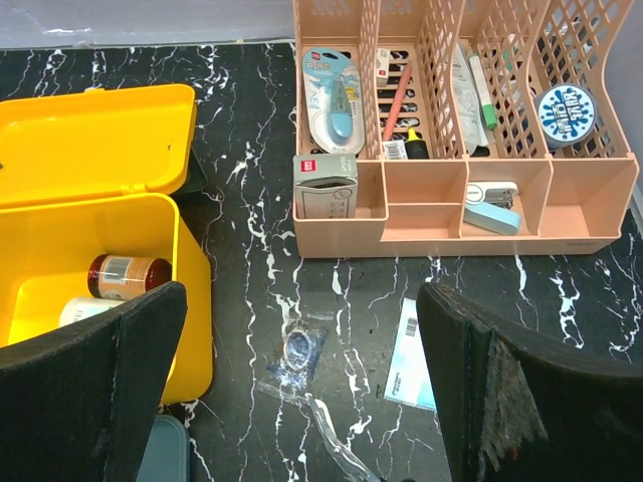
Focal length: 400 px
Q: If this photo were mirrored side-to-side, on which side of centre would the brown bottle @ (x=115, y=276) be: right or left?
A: right
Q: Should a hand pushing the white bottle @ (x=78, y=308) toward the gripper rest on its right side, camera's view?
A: no
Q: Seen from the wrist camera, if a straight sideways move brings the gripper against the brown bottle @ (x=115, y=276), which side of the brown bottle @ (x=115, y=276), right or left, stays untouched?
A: left
